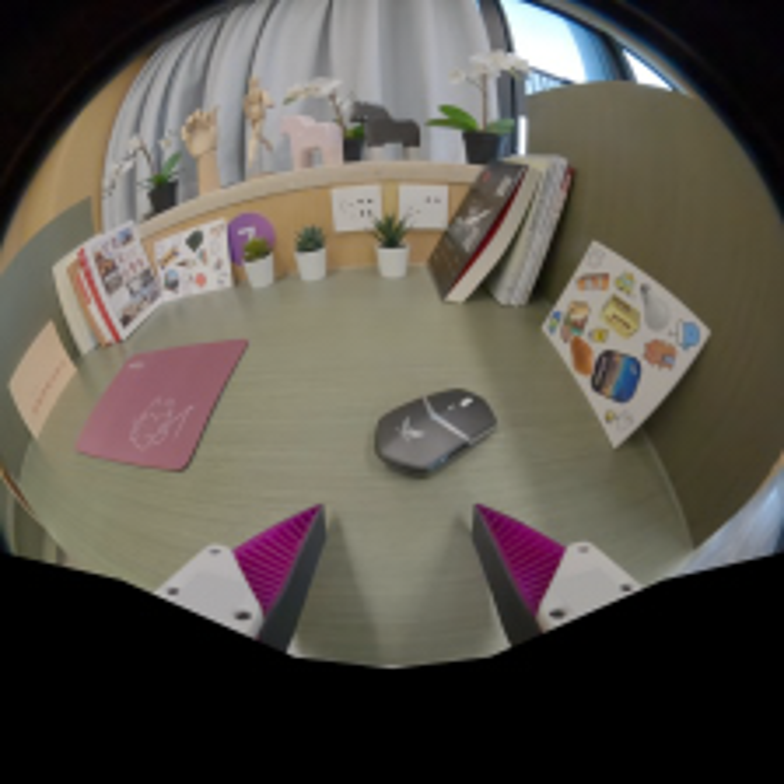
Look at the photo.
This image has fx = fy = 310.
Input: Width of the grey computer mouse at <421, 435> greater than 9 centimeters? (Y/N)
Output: N
